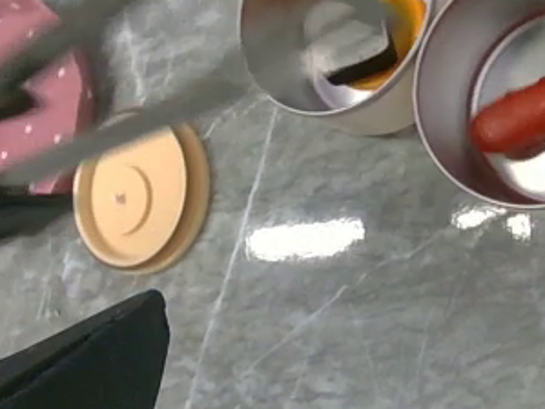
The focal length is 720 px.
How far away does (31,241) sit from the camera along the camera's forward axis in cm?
58.3

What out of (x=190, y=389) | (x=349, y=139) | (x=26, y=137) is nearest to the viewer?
(x=349, y=139)

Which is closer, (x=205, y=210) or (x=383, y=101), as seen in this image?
(x=383, y=101)

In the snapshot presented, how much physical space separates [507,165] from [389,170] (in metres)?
0.07

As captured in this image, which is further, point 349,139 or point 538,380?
point 349,139

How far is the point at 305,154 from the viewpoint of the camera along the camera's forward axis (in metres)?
0.44

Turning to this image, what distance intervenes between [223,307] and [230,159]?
0.312 feet

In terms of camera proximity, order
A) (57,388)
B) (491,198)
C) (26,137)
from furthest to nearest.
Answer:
1. (26,137)
2. (491,198)
3. (57,388)

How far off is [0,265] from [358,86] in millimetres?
350

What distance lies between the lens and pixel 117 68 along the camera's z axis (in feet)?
1.79

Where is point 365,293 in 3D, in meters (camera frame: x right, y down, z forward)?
(0.054, 0.051, 0.410)

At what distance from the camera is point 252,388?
449 millimetres

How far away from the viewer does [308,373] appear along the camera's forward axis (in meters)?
0.43

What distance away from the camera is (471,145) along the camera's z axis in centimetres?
36.1

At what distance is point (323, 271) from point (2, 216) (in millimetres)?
197

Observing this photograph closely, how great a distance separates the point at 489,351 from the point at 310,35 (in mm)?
191

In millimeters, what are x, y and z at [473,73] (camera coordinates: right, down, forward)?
(106, -69, 370)

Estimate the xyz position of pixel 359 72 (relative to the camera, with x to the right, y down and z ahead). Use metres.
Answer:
(0.047, -0.070, 0.381)

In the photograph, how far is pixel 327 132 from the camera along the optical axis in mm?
436

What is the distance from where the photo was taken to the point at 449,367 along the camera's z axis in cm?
37.5

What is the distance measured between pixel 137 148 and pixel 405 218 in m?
0.20

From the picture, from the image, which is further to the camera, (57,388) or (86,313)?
(86,313)

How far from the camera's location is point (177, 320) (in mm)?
490
